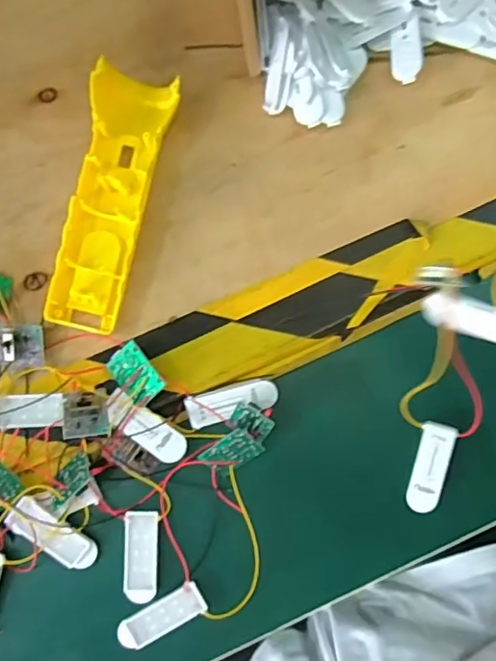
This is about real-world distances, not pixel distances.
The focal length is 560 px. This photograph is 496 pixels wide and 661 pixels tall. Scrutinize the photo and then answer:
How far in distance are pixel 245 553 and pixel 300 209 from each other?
0.226 meters

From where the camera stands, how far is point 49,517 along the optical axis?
0.349 m

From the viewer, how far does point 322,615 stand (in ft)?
1.475

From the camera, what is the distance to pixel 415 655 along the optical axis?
395 millimetres

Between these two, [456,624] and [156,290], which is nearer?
[156,290]

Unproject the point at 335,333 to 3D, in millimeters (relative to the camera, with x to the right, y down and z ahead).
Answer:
(58, 4, 362)

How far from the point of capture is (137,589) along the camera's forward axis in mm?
344

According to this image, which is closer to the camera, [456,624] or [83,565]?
[83,565]

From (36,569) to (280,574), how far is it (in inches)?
6.09

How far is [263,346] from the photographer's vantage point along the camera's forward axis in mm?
359

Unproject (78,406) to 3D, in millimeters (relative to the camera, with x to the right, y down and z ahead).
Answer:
(-99, 46, 333)

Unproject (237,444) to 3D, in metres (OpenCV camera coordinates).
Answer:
(-0.006, 0.073, 0.345)

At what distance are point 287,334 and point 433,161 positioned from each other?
0.148 metres

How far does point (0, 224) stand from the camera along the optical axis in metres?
0.380

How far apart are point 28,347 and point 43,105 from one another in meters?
0.160

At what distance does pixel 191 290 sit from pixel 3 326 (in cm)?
11.6

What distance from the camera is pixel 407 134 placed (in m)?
0.375

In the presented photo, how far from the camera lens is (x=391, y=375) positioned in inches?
14.15

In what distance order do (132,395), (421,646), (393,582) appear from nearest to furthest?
(132,395), (421,646), (393,582)

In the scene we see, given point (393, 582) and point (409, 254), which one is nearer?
point (409, 254)

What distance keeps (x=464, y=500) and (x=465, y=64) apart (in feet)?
0.942

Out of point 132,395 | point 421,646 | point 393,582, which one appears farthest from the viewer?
point 393,582

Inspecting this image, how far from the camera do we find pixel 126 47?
0.400 m
